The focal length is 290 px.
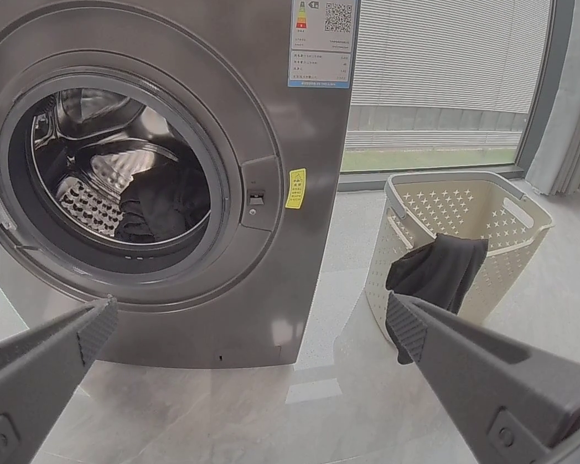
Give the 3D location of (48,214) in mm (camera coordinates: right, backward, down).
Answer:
(-380, -363, -7)

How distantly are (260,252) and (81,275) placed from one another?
0.287 metres

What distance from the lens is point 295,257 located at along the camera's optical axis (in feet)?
1.365

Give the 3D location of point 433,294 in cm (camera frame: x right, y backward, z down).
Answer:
(25.3, -50.0, 11.9)

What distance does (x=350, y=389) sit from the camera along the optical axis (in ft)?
2.057

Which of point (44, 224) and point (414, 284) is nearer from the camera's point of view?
point (44, 224)

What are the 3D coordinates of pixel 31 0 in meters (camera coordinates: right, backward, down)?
(-0.248, -0.144, -0.208)

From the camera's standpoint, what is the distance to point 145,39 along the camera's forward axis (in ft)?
0.677

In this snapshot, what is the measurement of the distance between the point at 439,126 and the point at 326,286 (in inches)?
38.61

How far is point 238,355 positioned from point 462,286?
17.52 inches

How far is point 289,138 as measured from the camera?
296mm

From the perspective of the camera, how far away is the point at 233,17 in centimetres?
20.5

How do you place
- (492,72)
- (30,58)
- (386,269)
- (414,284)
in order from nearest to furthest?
(30,58) < (414,284) < (386,269) < (492,72)

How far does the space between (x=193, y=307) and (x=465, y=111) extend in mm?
1473

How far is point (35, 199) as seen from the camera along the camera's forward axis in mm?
336

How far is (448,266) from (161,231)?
49.3 centimetres

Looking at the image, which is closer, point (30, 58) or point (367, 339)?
point (30, 58)

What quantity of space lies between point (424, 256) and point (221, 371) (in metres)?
0.484

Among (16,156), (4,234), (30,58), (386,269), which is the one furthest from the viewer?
(386,269)

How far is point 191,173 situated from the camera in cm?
54.0

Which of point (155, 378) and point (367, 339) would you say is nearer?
point (155, 378)

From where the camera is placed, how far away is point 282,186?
0.337 m

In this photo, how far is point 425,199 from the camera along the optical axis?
723 millimetres
